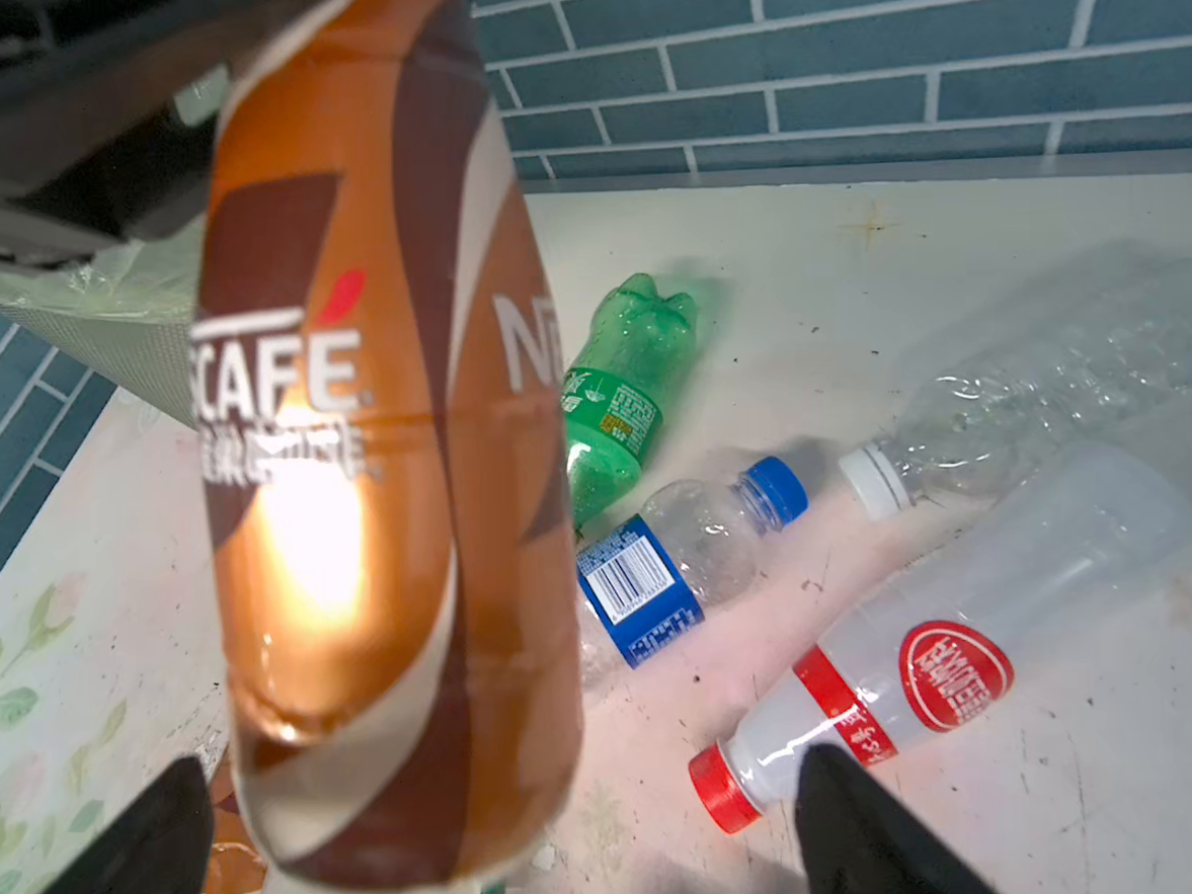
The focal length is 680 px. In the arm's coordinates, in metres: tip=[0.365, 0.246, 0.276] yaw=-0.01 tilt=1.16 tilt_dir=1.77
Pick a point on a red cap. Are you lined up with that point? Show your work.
Red cap: at (718, 789)
Going straight down, the gripper lands at: (488, 786)
Error right in the picture ≈ -0.004 m
Error up in the picture ≈ 0.032 m
Picture right, in the arm's axes = (cos(yaw), sin(yaw)) = (cos(-0.01), sin(-0.01)) = (1.000, -0.010)
Picture up, in the arm's axes = (-sin(yaw), cos(yaw)) = (0.010, 1.000)
Move = error right * picture right + error up * picture up = -0.004 * (1.000, -0.010) + 0.032 * (0.010, 1.000) = (-0.004, 0.032) m
New position = tip + move = (0.365, 0.246) + (-0.004, 0.032) = (0.361, 0.278) m
Length of the move = sqrt((-0.004)^2 + 0.032^2) = 0.032 m
Lined up (within 0.02 m)? 0.032 >= 0.02, so no
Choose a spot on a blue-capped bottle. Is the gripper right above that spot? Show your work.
Blue-capped bottle: at (671, 565)
Going straight down, the gripper lands at: (488, 786)
Error right in the picture ≈ -0.004 m
Error up in the picture ≈ 0.113 m
Picture right, in the arm's axes = (cos(yaw), sin(yaw)) = (cos(-0.01), sin(-0.01)) = (1.000, -0.010)
Picture up, in the arm's axes = (-sin(yaw), cos(yaw)) = (0.010, 1.000)
Move = error right * picture right + error up * picture up = -0.004 * (1.000, -0.010) + 0.113 * (0.010, 1.000) = (-0.003, 0.113) m
New position = tip + move = (0.365, 0.246) + (-0.003, 0.113) = (0.362, 0.359) m
Length of the move = sqrt((-0.003)^2 + 0.113^2) = 0.113 m
Lined up (within 0.02 m)? 0.113 >= 0.02, so no
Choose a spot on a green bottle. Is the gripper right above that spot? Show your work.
Green bottle: at (631, 368)
Going straight down, the gripper lands at: (488, 786)
Error right in the picture ≈ -0.008 m, after correcting for the viewing angle (in raw pixels, the point is right of the landing spot)
Error up in the picture ≈ 0.218 m
Picture right, in the arm's axes = (cos(yaw), sin(yaw)) = (cos(-0.01), sin(-0.01)) = (1.000, -0.010)
Picture up, in the arm's axes = (-sin(yaw), cos(yaw)) = (0.010, 1.000)
Move = error right * picture right + error up * picture up = -0.008 * (1.000, -0.010) + 0.218 * (0.010, 1.000) = (-0.006, 0.218) m
New position = tip + move = (0.365, 0.246) + (-0.006, 0.218) = (0.359, 0.464) m
Length of the move = sqrt((-0.006)^2 + 0.218^2) = 0.218 m
Lined up (within 0.02 m)? 0.218 >= 0.02, so no
